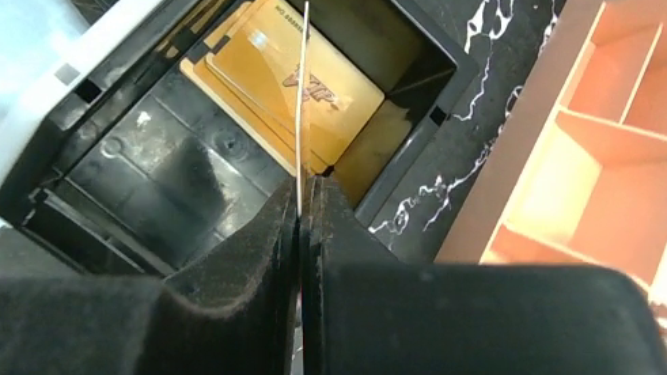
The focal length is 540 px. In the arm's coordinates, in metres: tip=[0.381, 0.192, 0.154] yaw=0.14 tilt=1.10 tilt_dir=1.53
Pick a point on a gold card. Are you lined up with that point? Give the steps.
Gold card: at (258, 63)
Where the gripper would land if lowered straight down: (223, 205)
Gap right in the picture ≈ 0.013 m
Gap up in the picture ≈ 0.074 m
Picture right, in the arm's axes = (cos(yaw), sin(yaw)) = (cos(0.14), sin(0.14)) = (0.990, 0.140)
Picture up, in the arm's axes = (-sin(yaw), cos(yaw)) = (-0.140, 0.990)
Move = gap right * picture right + gap up * picture up = 0.013 * (0.990, 0.140) + 0.074 * (-0.140, 0.990) = (0.003, 0.075) m
Goal = tip + move = (0.381, 0.192) + (0.003, 0.075) = (0.384, 0.267) m
Distance to move = sqrt(0.003^2 + 0.075^2) = 0.075 m
Lined up (within 0.02 m)? 0.075 >= 0.02, so no
